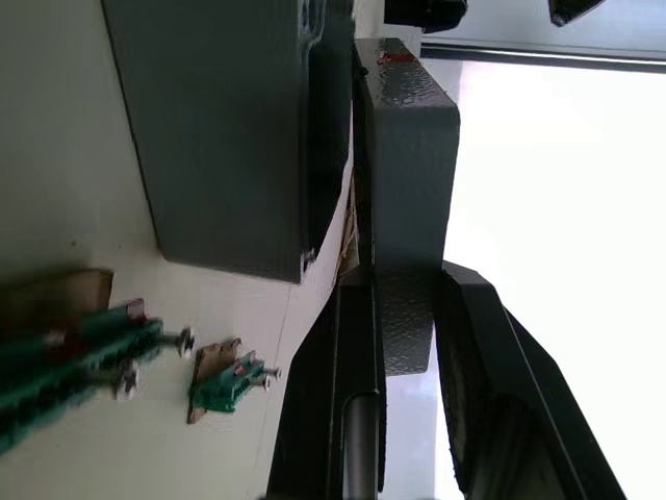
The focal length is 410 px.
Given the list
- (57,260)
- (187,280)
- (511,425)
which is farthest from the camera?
(187,280)

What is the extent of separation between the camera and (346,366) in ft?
0.21

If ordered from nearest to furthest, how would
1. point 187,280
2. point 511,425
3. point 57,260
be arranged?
point 511,425
point 57,260
point 187,280

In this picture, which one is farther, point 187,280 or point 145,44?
point 187,280

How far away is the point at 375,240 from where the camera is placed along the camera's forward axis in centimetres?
8.1

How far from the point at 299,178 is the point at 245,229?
0.92 inches

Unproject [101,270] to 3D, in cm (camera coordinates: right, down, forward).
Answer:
(-5.4, 0.6, 9.5)

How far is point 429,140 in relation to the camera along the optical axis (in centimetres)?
7.1

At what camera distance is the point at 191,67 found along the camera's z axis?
8.9cm

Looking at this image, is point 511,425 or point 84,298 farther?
point 84,298

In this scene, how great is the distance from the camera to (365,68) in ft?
0.34

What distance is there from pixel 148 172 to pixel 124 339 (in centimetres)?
4.3

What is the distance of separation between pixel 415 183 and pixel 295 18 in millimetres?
42

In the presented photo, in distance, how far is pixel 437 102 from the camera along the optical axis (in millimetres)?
72

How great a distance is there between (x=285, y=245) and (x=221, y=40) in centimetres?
5.2

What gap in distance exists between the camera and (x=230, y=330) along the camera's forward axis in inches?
7.62

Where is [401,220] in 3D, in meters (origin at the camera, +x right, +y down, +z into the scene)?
(0.013, -0.005, 0.078)

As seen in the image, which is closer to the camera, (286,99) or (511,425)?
(511,425)

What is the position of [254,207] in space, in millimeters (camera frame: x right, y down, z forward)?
(-20, -10, 108)

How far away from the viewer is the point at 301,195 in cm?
10.2

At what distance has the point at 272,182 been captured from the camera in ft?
0.34

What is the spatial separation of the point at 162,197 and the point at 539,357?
0.10 m
